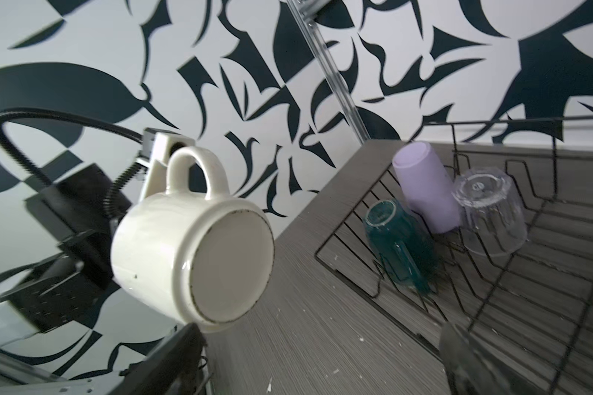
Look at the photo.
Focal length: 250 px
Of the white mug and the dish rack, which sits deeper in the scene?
the dish rack
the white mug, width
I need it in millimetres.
104 millimeters
